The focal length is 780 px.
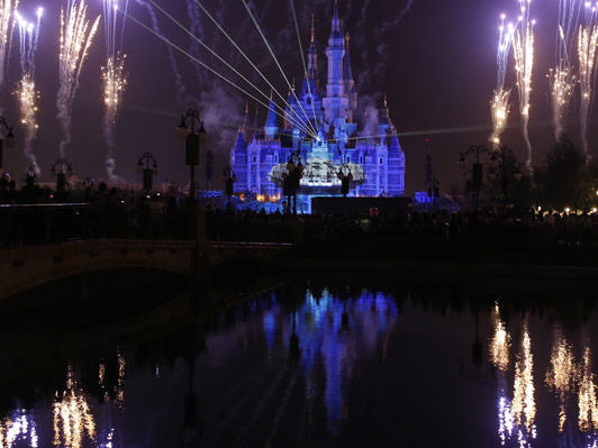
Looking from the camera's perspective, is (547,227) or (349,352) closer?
(349,352)

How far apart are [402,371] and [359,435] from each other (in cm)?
386

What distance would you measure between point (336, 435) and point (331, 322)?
31.3 feet

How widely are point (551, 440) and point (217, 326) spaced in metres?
10.5

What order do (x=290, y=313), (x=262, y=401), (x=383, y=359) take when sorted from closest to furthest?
(x=262, y=401)
(x=383, y=359)
(x=290, y=313)

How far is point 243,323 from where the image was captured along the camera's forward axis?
60.7ft

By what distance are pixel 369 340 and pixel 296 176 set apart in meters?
27.1

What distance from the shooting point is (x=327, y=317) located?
64.4ft

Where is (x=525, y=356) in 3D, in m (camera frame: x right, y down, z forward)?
(4.08, 2.39, 13.94)

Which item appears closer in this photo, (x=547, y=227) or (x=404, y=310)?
(x=404, y=310)

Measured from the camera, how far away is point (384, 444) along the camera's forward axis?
28.5 feet

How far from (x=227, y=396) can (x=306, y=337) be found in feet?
17.9

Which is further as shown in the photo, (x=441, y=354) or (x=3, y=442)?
(x=441, y=354)

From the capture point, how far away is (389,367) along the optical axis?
42.9ft

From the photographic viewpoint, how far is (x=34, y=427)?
963 cm

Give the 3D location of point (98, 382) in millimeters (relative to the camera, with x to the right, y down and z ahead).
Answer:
(-3059, 2422, 12135)

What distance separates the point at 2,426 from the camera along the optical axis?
972 centimetres

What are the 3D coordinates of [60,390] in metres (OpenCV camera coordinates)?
(-3.49, 2.43, 11.64)

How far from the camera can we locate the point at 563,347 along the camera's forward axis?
14840 mm

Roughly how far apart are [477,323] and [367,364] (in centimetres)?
552

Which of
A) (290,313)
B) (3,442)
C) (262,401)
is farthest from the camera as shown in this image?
(290,313)

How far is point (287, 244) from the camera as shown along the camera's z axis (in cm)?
3679

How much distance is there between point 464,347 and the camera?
15021 mm
